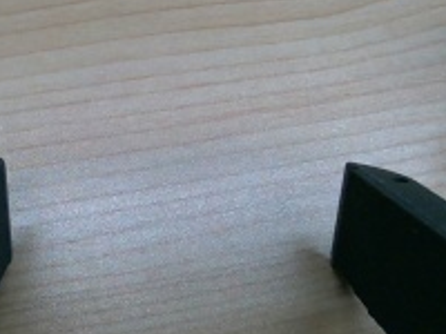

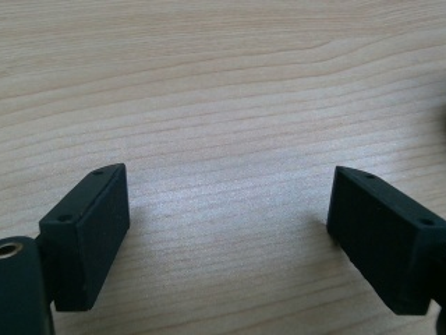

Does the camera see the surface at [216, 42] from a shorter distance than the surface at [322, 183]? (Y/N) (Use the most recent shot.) N
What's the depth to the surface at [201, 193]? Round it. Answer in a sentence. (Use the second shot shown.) From the lens, the surface at [201, 193] is about 11 cm away.
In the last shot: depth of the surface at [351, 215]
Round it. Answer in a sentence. The z-distance from the camera to the surface at [351, 215] is 8 cm.
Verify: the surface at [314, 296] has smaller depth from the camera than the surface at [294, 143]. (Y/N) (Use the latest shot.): Y
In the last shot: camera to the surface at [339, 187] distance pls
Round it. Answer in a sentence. The camera's distance to the surface at [339, 187] comes out to 9 cm.
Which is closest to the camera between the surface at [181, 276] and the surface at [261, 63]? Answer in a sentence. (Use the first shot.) Looking at the surface at [181, 276] and the surface at [261, 63], what sits nearer the lens is the surface at [181, 276].
